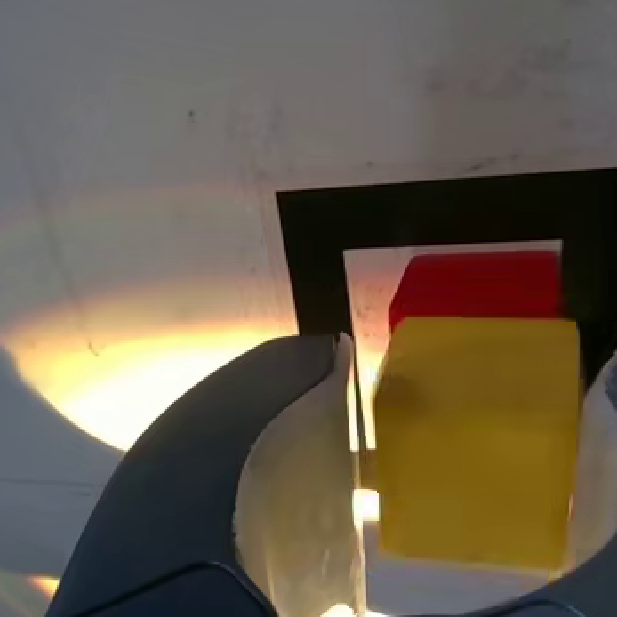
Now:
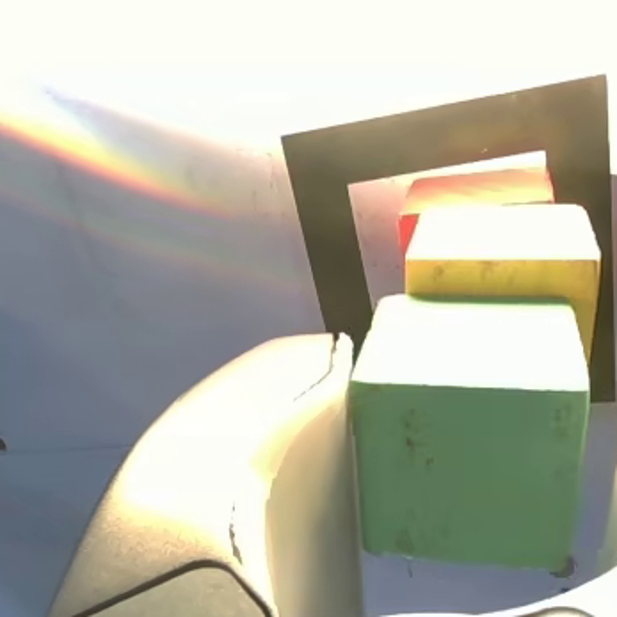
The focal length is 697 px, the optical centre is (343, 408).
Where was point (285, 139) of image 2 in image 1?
[280, 195]
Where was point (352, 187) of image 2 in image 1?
[348, 254]
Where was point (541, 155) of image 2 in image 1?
[557, 244]
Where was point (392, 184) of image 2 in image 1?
[390, 256]
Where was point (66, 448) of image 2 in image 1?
[28, 480]
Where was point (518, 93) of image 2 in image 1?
[539, 175]
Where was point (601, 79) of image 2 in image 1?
out of view
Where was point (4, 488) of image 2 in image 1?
out of view
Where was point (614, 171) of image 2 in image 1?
out of view
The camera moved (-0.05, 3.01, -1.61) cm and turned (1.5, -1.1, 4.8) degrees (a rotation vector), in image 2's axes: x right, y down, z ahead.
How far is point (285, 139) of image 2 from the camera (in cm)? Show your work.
Match in image 1: (280, 195)
Lens distortion: small
With the camera's turn undone = (280, 195) rotated by (-1.5, 1.1, -4.8) degrees = (277, 221)
Disparity in y = 221 − 139 = 82 px
Pixels from centre = 221 − 408 = -187 px
Depth = (focal length × move down − pixels from centre × move ahead) ÷ disparity = (697 × 3.01 − (-187) × (-1.61)) ÷ 82 = (2097.97 − 301.07) ÷ 82 = 1796.9 ÷ 82 = 21.9 cm
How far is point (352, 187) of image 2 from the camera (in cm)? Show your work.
Match in image 1: (348, 254)
Lens distortion: small
With the camera's turn undone = (348, 254) rotated by (-1.5, 1.1, -4.8) degrees = (349, 273)
Disparity in y = 273 − 187 = 86 px
Pixels from centre = 273 − 408 = -135 px
Depth = (focal length × move down − pixels from centre × move ahead) ÷ disparity = (697 × 3.01 − (-135) × (-1.61)) ÷ 86 = (2097.97 − 217.35) ÷ 86 = 1880.62 ÷ 86 = 21.9 cm
